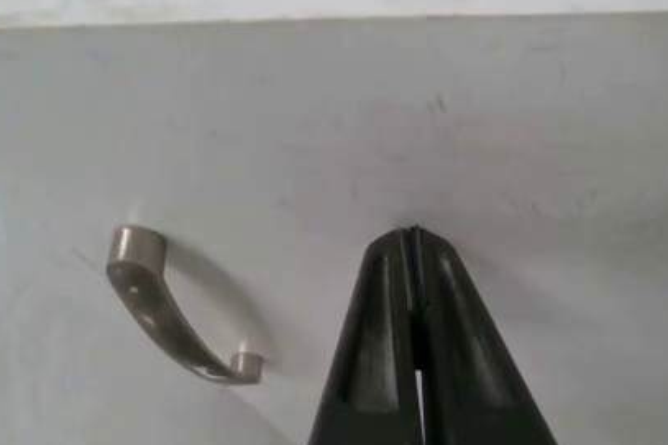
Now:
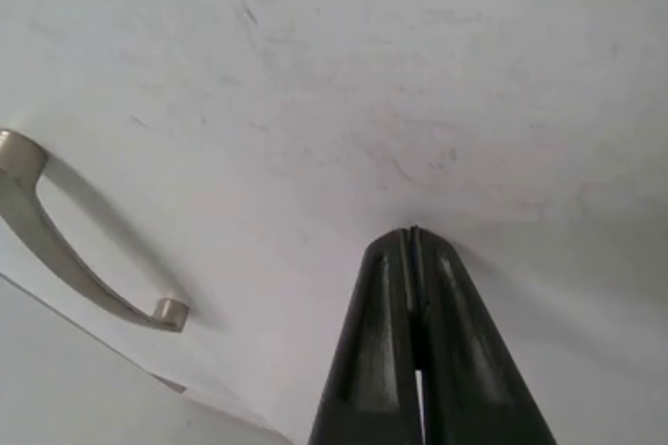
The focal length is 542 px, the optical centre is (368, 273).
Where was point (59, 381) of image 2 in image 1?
[105, 340]
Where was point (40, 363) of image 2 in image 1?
[87, 322]
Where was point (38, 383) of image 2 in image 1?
[85, 341]
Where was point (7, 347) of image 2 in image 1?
[57, 305]
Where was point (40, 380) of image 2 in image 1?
[86, 338]
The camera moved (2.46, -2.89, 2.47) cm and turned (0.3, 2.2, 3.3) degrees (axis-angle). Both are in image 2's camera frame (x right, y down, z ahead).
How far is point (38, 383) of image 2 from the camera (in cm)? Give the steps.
Same point in image 1: (85, 341)
Lens distortion: small
With the camera's turn undone = (85, 341) rotated by (-0.3, -2.2, -3.3) degrees = (62, 362)
Parallax in x = 62 - 38 = 24 px
Pixels from centre = 62 - 368 = -306 px
Depth = (focal length * move right - pixels from centre * move ahead) / parallax = (542 * 2.46 - (-306) * 2.47) / 24 = (1333.32 - (-755.82)) / 24 = 2089.14 / 24 = 87.0 cm
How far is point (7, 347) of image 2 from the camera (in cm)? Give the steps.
Same point in image 1: (57, 305)
Lens distortion: small
With the camera's turn undone = (57, 305) rotated by (-0.3, -2.2, -3.3) degrees = (31, 328)
Parallax in x = 31 - 7 = 24 px
Pixels from centre = 31 - 368 = -337 px
Depth = (focal length * move right - pixels from centre * move ahead) / parallax = (542 * 2.46 - (-337) * 2.47) / 24 = (1333.32 - (-832.39)) / 24 = 2165.71 / 24 = 90.2 cm
